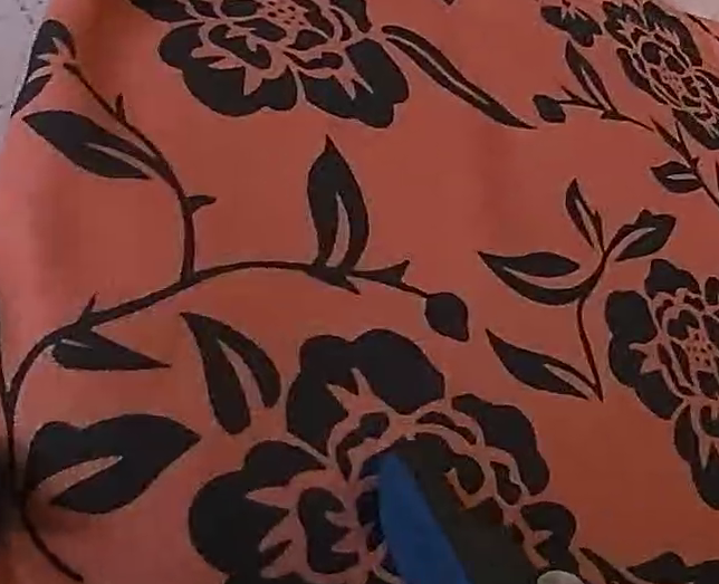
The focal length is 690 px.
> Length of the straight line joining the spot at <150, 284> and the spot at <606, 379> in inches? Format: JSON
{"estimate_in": 4.2}
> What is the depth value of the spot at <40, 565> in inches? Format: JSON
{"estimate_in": 3.8}
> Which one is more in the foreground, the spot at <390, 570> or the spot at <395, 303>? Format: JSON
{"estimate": "spot at <390, 570>"}
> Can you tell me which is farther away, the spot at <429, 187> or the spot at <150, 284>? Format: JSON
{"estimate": "spot at <429, 187>"}
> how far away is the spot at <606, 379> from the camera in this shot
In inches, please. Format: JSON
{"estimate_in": 6.2}
